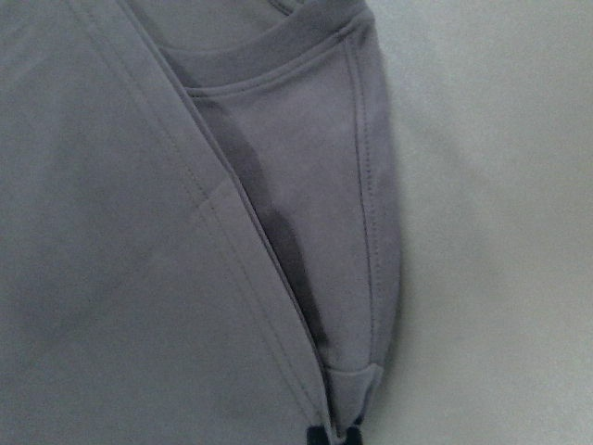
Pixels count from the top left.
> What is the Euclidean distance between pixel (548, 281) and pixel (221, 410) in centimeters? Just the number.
14.9
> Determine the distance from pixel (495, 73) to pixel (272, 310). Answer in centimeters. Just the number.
13.7
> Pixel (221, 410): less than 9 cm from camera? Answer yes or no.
No
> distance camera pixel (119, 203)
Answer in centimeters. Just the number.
20.9
